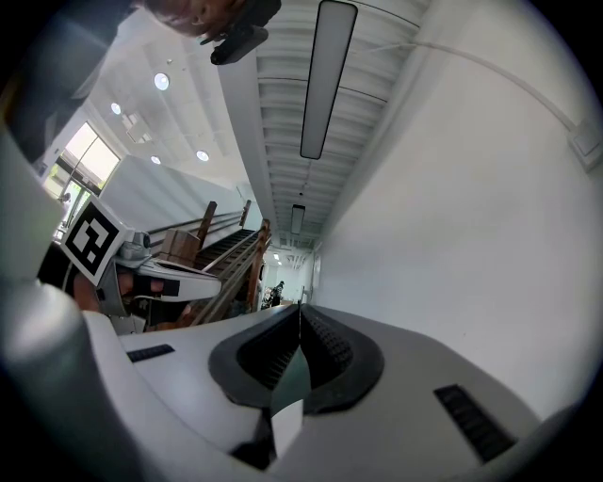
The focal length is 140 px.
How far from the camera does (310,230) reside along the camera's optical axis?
3413 millimetres

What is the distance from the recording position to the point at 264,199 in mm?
2259

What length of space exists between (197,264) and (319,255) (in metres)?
2.65

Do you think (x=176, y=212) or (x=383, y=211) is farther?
(x=176, y=212)

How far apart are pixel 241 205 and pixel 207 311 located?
12.892ft

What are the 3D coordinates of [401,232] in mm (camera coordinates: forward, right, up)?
(694, 548, 39)

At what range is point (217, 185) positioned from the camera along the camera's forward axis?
10.290ft

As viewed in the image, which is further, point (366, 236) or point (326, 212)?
point (326, 212)

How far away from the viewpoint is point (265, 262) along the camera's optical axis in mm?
4035

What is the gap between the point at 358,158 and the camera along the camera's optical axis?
145.3 cm

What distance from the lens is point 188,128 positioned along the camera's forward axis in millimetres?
1677

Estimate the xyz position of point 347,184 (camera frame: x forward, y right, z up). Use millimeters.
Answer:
(1810, 603, 731)

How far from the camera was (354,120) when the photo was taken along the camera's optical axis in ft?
3.47

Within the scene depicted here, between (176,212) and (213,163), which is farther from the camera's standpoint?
(213,163)

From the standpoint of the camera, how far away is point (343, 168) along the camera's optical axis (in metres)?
1.67

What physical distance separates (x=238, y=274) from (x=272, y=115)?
86.17 inches

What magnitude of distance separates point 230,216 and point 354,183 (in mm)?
3773

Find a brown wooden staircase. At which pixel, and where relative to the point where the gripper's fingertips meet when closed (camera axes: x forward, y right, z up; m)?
[222, 243], offset (3.361, -2.087, -0.060)
